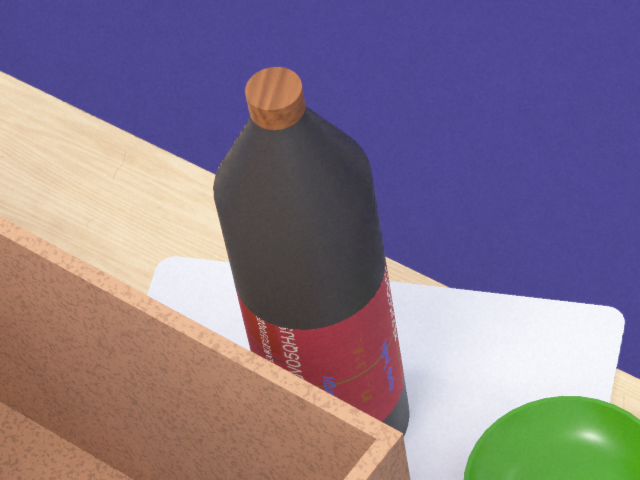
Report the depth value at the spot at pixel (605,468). Approx. 1.48 meters
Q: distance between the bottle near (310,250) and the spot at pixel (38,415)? Approx. 0.29 meters
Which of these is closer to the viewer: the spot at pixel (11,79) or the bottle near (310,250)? The bottle near (310,250)
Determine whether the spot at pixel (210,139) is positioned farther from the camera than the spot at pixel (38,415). Yes
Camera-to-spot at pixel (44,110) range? Approx. 1.72 meters
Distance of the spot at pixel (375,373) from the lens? Approx. 1.44 meters
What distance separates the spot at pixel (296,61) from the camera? Approx. 2.61 meters
